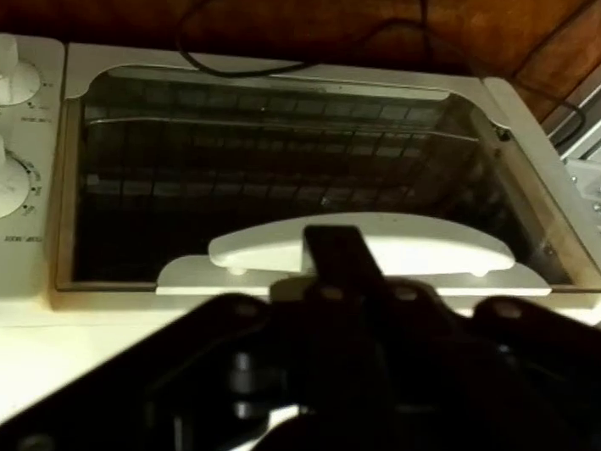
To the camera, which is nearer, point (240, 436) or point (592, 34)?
point (240, 436)

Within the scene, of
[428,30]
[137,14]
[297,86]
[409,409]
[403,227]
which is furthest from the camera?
[428,30]

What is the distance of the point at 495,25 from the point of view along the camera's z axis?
448 mm

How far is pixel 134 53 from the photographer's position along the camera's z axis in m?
0.364

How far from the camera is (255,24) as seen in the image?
402 millimetres

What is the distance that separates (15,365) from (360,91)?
0.271 meters

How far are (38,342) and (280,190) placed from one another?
0.227m

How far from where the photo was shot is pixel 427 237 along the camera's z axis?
0.988 ft

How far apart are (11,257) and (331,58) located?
269 millimetres

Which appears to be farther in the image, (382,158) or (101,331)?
(382,158)

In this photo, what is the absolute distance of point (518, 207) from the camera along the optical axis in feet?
1.312

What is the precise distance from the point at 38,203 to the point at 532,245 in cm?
27.9

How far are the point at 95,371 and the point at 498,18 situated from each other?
41.7 cm

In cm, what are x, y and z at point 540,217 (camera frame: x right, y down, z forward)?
(13.8, -0.5, 38.6)

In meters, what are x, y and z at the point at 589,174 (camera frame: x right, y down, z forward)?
(0.230, -0.042, 0.538)

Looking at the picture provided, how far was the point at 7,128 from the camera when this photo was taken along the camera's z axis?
299 millimetres

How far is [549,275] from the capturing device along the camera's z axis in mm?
375

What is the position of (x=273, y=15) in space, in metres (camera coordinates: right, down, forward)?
(-0.018, -0.136, 0.400)

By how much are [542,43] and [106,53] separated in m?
0.310

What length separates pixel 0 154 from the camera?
273mm

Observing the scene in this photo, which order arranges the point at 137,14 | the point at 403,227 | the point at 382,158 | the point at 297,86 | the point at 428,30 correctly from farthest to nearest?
1. the point at 382,158
2. the point at 428,30
3. the point at 297,86
4. the point at 137,14
5. the point at 403,227

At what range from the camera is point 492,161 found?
420 mm

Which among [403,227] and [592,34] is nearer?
[403,227]
